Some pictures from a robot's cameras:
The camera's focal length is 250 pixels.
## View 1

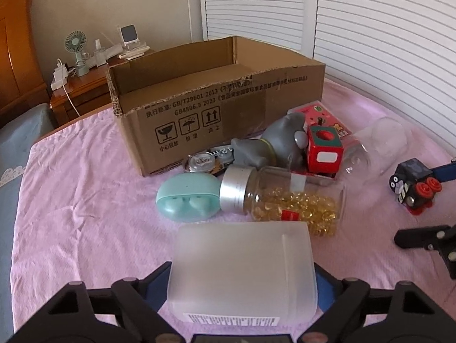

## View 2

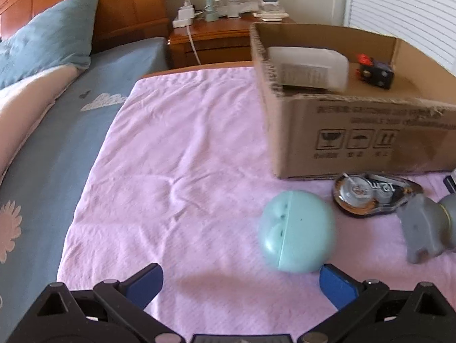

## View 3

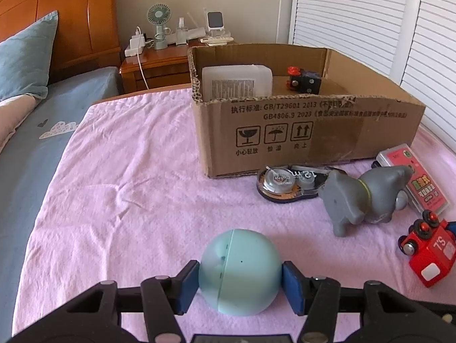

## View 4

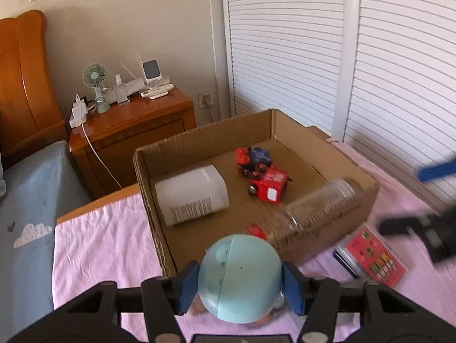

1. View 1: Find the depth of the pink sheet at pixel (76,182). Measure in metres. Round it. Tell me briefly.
Roughly 0.25 meters from the viewpoint.
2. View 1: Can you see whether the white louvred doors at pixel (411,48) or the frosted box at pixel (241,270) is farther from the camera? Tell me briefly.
I'd go with the white louvred doors.
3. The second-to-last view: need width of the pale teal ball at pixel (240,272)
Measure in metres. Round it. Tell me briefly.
0.05 meters, roughly.
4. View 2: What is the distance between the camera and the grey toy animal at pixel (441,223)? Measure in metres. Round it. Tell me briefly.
Estimated at 0.12 meters.
